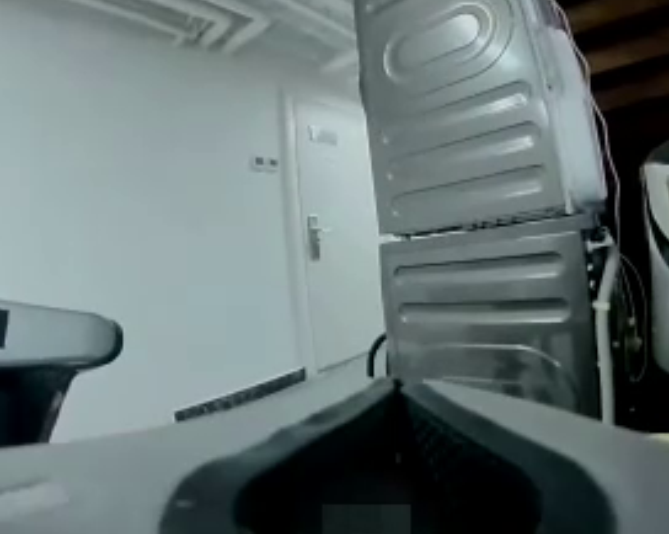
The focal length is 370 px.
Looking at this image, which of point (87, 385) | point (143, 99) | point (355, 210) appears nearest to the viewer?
point (87, 385)

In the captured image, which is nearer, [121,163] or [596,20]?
[596,20]

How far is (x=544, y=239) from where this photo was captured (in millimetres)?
683

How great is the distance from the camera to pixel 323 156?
3.02 metres

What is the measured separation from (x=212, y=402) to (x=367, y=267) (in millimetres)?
1700

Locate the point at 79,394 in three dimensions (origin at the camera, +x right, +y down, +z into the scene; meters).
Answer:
(-1.321, 0.693, 1.784)

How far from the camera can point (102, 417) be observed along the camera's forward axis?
6.059 ft

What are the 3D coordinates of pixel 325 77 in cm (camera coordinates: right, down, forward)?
(-11.3, -169.5, 307.2)

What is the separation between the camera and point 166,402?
6.856 ft

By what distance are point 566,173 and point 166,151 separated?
2.18 m

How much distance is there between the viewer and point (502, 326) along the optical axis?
2.538 ft

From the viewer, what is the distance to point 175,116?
85.10 inches

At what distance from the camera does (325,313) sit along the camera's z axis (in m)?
2.96

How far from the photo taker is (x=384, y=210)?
3.175ft

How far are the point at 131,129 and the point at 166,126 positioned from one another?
216mm

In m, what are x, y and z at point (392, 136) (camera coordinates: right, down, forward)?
(0.148, -0.341, 0.920)

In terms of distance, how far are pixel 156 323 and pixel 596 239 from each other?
2145 millimetres

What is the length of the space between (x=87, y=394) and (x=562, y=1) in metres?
3.23

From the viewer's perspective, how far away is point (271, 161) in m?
2.67

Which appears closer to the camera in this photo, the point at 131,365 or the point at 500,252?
the point at 500,252

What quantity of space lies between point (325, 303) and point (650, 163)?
2.37 meters

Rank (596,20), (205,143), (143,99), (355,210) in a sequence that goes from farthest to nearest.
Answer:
(355,210), (205,143), (143,99), (596,20)

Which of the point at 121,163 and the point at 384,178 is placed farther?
the point at 121,163
